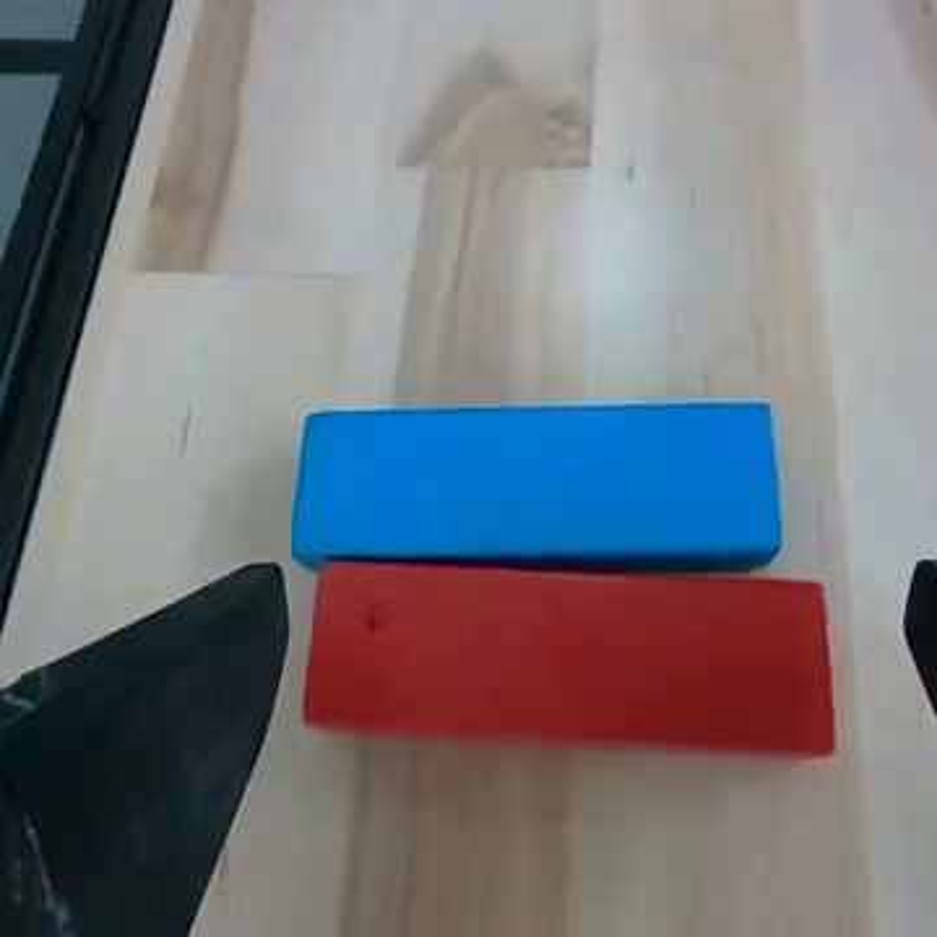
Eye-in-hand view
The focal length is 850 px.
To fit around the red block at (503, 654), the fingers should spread 0.024 m.
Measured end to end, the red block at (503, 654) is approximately 0.075 m.
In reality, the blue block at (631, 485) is 0.025 m wide.
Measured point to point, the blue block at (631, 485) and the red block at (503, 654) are 0.032 m apart.
